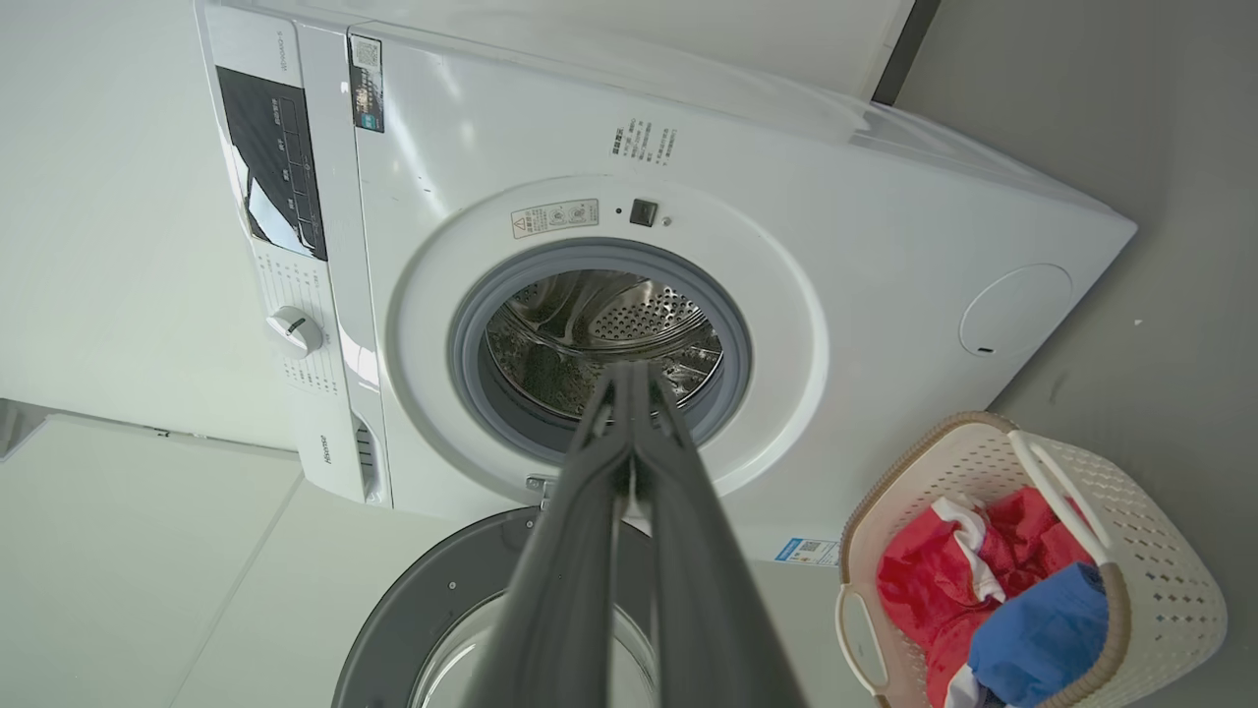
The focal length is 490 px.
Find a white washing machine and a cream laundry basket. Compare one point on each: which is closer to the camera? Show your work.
White washing machine: pixel (543, 205), depth ≈ 43.1 cm
Cream laundry basket: pixel (976, 458), depth ≈ 49.3 cm
Depths: 43.1 < 49.3
Closer: white washing machine
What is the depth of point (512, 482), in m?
0.676
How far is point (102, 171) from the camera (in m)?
0.927
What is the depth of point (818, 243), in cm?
43.2
